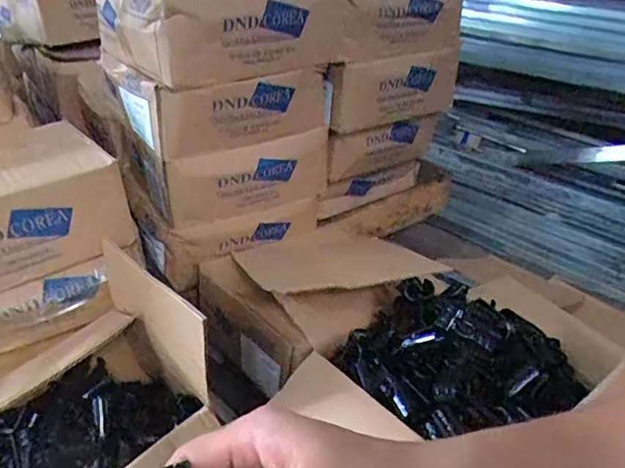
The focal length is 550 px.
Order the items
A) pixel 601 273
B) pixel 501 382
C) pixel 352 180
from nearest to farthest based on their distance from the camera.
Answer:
1. pixel 501 382
2. pixel 352 180
3. pixel 601 273

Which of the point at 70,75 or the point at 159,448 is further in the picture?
the point at 70,75

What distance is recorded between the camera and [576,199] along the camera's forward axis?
1.83m

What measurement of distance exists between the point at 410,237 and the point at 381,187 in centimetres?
23.3

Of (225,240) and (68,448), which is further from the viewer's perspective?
(225,240)

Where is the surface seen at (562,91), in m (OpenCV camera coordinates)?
(1.031, -0.587, 2.253)

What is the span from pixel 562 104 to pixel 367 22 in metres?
1.60

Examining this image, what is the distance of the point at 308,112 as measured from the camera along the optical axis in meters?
1.01

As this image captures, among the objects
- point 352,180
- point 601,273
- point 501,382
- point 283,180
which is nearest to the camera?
point 501,382

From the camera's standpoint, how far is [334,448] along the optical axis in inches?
10.08

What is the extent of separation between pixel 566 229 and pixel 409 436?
1186 mm

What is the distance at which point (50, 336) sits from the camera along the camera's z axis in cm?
87.9

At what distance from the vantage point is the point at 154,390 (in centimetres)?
88.9

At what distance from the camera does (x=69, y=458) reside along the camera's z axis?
73.2cm

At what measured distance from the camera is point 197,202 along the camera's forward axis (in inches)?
37.77

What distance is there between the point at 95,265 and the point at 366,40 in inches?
26.55

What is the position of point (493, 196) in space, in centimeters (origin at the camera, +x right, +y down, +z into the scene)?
(60.1, -12.5, 181.3)

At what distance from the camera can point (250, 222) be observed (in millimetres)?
1031

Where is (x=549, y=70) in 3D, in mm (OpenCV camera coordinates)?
(936, -644, 2153)

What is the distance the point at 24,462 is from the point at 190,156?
19.67 inches

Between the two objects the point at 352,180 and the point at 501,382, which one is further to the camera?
the point at 352,180

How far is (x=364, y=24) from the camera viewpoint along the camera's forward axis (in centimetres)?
106.6

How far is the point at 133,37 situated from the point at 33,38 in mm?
875
